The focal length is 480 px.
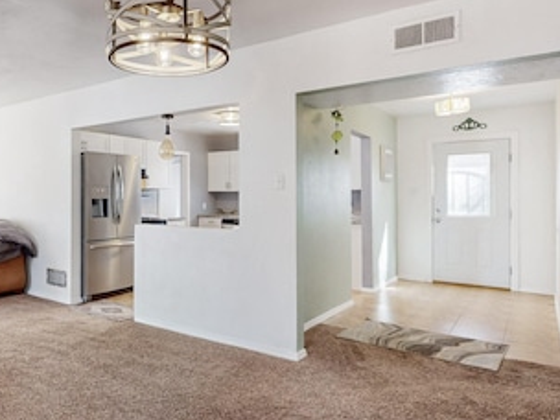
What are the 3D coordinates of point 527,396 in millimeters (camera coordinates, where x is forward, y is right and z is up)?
(3454, 1485, -1165)

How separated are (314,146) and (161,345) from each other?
2204mm

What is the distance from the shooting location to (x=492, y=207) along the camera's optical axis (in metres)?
7.19

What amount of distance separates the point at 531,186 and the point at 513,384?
13.0 ft

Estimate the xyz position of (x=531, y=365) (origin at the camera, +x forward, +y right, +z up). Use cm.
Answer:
(406, 178, -114)

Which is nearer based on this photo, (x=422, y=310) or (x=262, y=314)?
(x=262, y=314)

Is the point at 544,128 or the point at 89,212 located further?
the point at 544,128

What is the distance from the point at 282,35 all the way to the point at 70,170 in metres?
2.95

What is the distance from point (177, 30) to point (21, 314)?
421 cm

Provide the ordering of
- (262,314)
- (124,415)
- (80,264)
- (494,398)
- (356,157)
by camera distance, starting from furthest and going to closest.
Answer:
(356,157), (80,264), (262,314), (494,398), (124,415)

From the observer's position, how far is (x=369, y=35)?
11.4 feet

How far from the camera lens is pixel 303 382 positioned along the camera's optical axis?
344 centimetres

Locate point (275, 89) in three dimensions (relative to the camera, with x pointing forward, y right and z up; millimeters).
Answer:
(3845, -75, 968)

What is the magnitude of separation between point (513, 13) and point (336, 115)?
2161mm

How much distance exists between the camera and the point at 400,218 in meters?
7.73

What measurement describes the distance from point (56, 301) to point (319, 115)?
372 centimetres

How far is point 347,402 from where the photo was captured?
316cm

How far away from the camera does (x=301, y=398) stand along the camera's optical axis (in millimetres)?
3162

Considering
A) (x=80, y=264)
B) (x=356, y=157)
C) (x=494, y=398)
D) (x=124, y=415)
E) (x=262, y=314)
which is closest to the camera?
(x=124, y=415)

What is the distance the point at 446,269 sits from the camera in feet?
24.5

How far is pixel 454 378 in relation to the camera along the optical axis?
3692mm

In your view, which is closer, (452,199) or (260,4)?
(260,4)

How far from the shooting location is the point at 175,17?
187 cm
